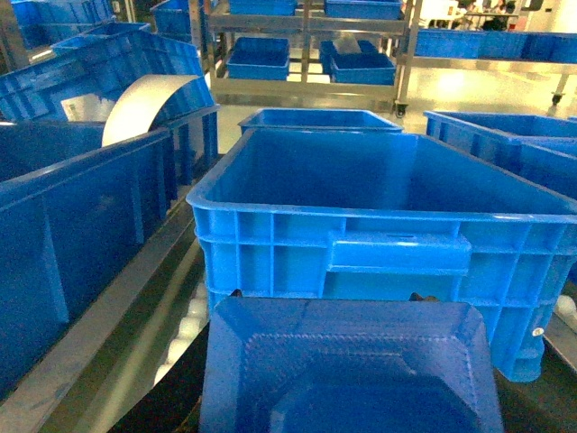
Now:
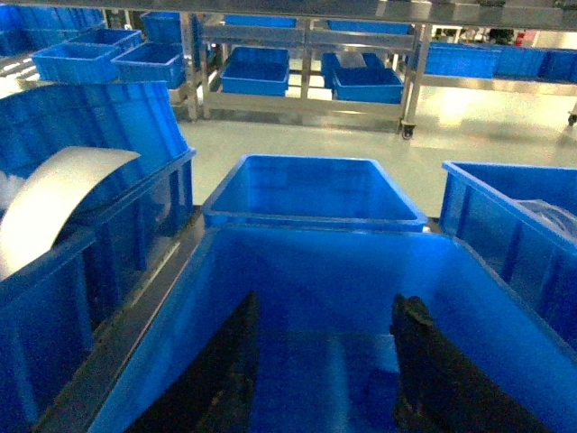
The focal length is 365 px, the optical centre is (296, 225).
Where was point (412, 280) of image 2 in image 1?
[393, 168]
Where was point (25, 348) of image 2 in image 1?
[139, 188]
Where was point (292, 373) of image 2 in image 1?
hidden
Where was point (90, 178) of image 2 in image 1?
[169, 87]
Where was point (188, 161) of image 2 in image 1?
[215, 112]
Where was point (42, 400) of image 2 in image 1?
[146, 230]
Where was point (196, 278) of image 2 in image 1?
[248, 141]
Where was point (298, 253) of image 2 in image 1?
[311, 149]
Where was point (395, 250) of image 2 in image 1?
[380, 145]
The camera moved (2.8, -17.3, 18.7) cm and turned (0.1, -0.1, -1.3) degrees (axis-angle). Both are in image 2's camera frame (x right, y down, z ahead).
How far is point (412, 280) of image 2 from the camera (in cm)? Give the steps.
Same point in image 1: (393, 168)
Lens distortion: small
Corrected for the turn = (393, 168) rotated by (-0.1, 0.1, 1.3) degrees = (395, 171)
Parallax in y = 171 − 280 = -109 px
Pixels from centre = 171 − 225 = -54 px
Depth = (focal length × move down − pixels from centre × move ahead) ÷ parallax = (365 × (-17.3) − (-54) × 18.7) ÷ (-109) = (-6314.5 − (-1009.8)) ÷ (-109) = -5304.7 ÷ (-109) = 48.7 cm
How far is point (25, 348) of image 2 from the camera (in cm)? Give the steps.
Same point in image 1: (139, 188)
Lens distortion: small
Corrected for the turn = (139, 188) rotated by (-0.1, 0.1, 1.3) degrees = (141, 185)
Parallax in y = 185 − 348 = -163 px
Pixels from centre = 185 − 225 = -40 px
Depth = (focal length × move down − pixels from centre × move ahead) ÷ parallax = (365 × (-17.3) − (-40) × 18.7) ÷ (-163) = (-6314.5 − (-748)) ÷ (-163) = -5566.5 ÷ (-163) = 34.2 cm
